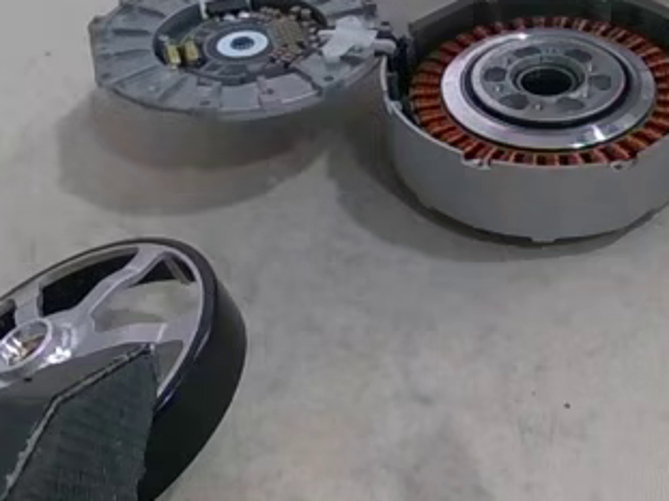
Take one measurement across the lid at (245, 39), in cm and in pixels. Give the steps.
True size ≈ 8.6 cm
Opposite edges: (95, 60), (379, 22)
Apparent size = √((379 − 95)² + (60 − 22)²) = 287 px
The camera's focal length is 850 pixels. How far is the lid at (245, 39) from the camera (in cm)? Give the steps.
Depth = focal length × true size / apparent size = 850 × 8.6 / 287 = 25.5 cm
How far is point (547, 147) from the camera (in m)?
0.220
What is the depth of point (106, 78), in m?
0.245
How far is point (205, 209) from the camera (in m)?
0.253
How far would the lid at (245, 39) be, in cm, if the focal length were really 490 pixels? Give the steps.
Depth = focal length × true size / apparent size = 490 × 8.6 / 287 = 14.7 cm
